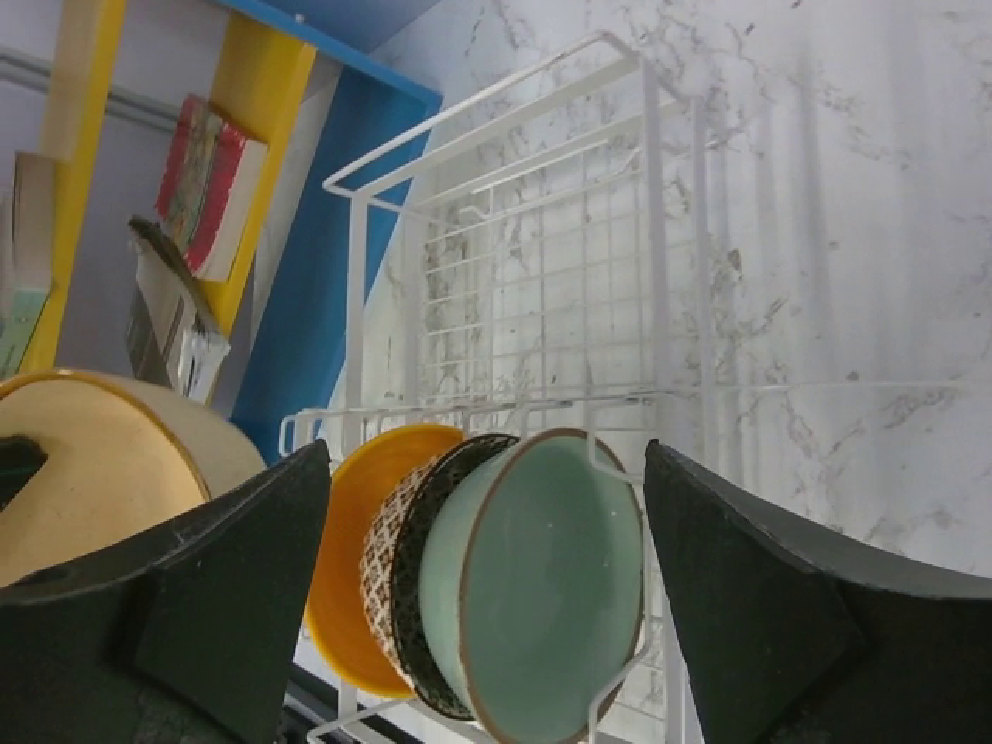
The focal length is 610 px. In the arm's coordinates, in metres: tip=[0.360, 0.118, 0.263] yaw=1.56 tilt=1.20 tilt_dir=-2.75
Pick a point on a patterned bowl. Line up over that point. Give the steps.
Patterned bowl: at (419, 667)
Where the gripper would land: (818, 466)
Error right in the image ~ -0.078 m
Error up in the image ~ -0.073 m
Image right, in the arm's axes = (cos(yaw), sin(yaw)) = (cos(1.56), sin(1.56)) = (0.011, 1.000)
Image up, in the arm's axes = (-sin(yaw), cos(yaw)) = (-1.000, 0.011)
Move = error right * image right + error up * image up = -0.078 * (0.011, 1.000) + (-0.073) * (-1.000, 0.011) = (0.072, -0.079) m
New position = tip + move = (0.360, 0.118) + (0.072, -0.079) = (0.432, 0.039) m
Distance to move = sqrt(0.072**2 + (-0.079)**2) = 0.107 m
Lined up already (within 0.02 m)? 0.107 >= 0.02, so no
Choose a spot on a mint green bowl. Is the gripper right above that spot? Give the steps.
Mint green bowl: at (532, 564)
Where the gripper would land: (818, 466)
Error right in the image ~ -0.059 m
Error up in the image ~ -0.039 m
Image right, in the arm's axes = (cos(yaw), sin(yaw)) = (cos(1.56), sin(1.56)) = (0.011, 1.000)
Image up, in the arm's axes = (-sin(yaw), cos(yaw)) = (-1.000, 0.011)
Move = error right * image right + error up * image up = -0.059 * (0.011, 1.000) + (-0.039) * (-1.000, 0.011) = (0.038, -0.059) m
New position = tip + move = (0.360, 0.118) + (0.038, -0.059) = (0.398, 0.059) m
Distance to move = sqrt(0.038**2 + (-0.059)**2) = 0.070 m
Lined up (within 0.02 m)? 0.070 >= 0.02, so no
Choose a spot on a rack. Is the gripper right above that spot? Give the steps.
Rack: at (529, 321)
Where the gripper would land: (818, 466)
Error right in the image ~ -0.201 m
Error up in the image ~ 0.117 m
Image right, in the arm's axes = (cos(yaw), sin(yaw)) = (cos(1.56), sin(1.56)) = (0.011, 1.000)
Image up, in the arm's axes = (-sin(yaw), cos(yaw)) = (-1.000, 0.011)
Move = error right * image right + error up * image up = -0.201 * (0.011, 1.000) + 0.117 * (-1.000, 0.011) = (-0.119, -0.200) m
New position = tip + move = (0.360, 0.118) + (-0.119, -0.200) = (0.241, -0.082) m
Distance to move = sqrt((-0.119)**2 + (-0.200)**2) = 0.233 m
Lined up (within 0.02 m)? 0.233 >= 0.02, so no
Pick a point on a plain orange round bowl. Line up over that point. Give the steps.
Plain orange round bowl: at (380, 464)
Where the gripper would land: (818, 466)
Error right in the image ~ -0.136 m
Error up in the image ~ 0.003 m
Image right, in the arm's axes = (cos(yaw), sin(yaw)) = (cos(1.56), sin(1.56)) = (0.011, 1.000)
Image up, in the arm's axes = (-sin(yaw), cos(yaw)) = (-1.000, 0.011)
Move = error right * image right + error up * image up = -0.136 * (0.011, 1.000) + 0.003 * (-1.000, 0.011) = (-0.004, -0.136) m
New position = tip + move = (0.360, 0.118) + (-0.004, -0.136) = (0.356, -0.018) m
Distance to move = sqrt((-0.004)**2 + (-0.136)**2) = 0.136 m
Lined up already (within 0.02 m)? 0.136 >= 0.02, so no
